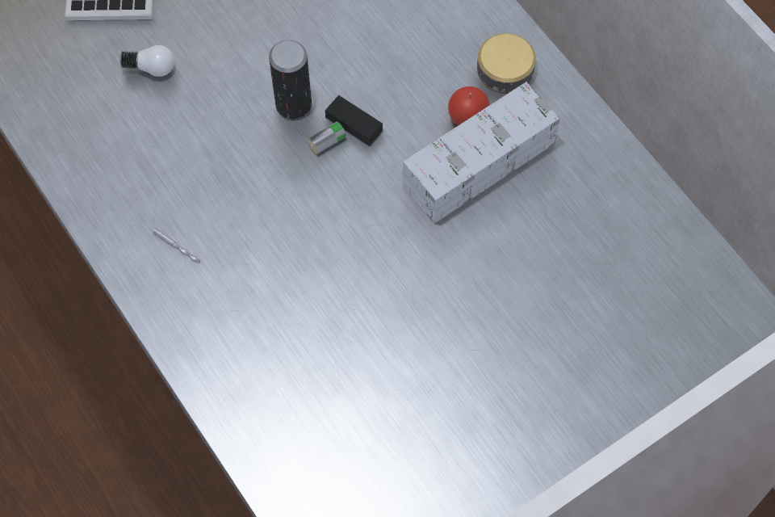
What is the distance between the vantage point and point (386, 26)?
2.170 meters

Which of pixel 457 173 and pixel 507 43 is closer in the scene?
pixel 457 173

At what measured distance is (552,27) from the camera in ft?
8.335

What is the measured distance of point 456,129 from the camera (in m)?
2.010

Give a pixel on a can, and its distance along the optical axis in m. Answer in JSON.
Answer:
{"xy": [505, 62], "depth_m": 2.101}

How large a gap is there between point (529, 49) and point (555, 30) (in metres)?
0.443

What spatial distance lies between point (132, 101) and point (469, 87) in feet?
1.621

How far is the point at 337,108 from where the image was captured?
2083 mm

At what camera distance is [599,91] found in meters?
2.515

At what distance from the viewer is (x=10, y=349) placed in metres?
2.917

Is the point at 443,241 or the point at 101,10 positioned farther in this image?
the point at 101,10

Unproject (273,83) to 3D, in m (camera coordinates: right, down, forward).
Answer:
(-0.161, -0.247, 2.037)

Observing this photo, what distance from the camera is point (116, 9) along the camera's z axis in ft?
7.105

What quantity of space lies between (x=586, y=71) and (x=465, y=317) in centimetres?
72.5

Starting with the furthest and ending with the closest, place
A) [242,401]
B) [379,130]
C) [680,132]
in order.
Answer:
[680,132] > [379,130] > [242,401]

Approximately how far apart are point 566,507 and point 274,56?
3.029 feet

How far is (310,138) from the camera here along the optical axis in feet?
6.760

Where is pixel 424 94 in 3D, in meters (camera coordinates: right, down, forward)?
(0.054, -0.240, 2.119)
